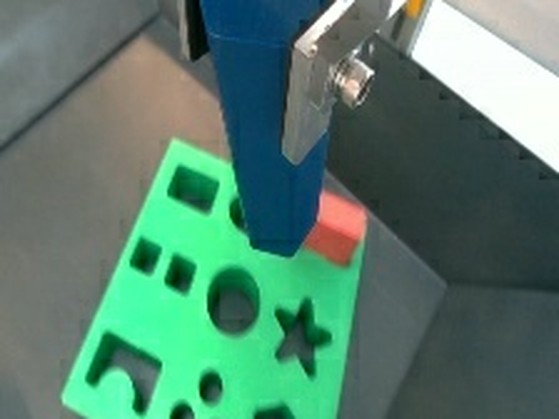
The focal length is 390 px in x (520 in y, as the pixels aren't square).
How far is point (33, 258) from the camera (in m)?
0.446
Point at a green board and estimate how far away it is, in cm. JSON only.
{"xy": [208, 352], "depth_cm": 35.9}
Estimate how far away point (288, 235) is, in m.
0.201
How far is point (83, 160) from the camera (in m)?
0.503
